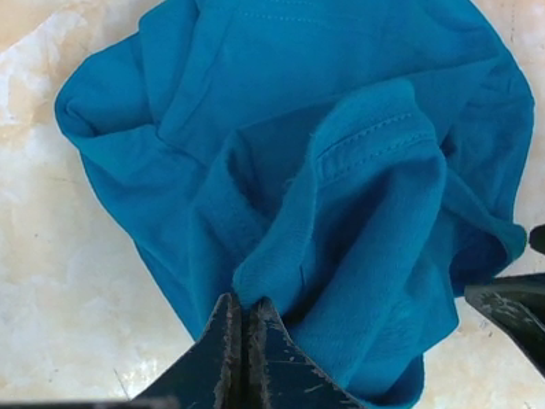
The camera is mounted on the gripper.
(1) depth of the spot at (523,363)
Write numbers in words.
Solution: thirty-three centimetres
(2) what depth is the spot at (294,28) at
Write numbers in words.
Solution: twenty-six centimetres
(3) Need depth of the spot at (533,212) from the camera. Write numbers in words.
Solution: thirty-three centimetres
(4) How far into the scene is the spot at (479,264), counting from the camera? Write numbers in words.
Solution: twenty-nine centimetres
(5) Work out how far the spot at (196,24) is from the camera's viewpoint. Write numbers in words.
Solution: twenty-five centimetres
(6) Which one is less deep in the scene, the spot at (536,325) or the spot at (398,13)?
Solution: the spot at (536,325)
